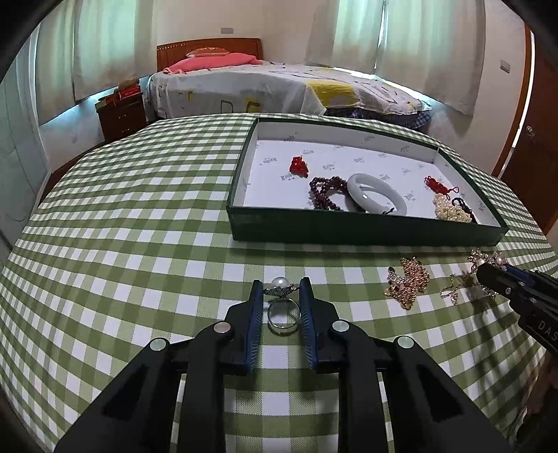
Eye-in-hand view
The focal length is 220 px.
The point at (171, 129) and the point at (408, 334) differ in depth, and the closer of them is the point at (408, 334).
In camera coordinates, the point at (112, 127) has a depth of 127.7 cm.
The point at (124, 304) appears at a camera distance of 11.7 cm.
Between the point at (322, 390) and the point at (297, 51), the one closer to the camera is the point at (322, 390).
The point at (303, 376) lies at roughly 10.0 cm from the camera.
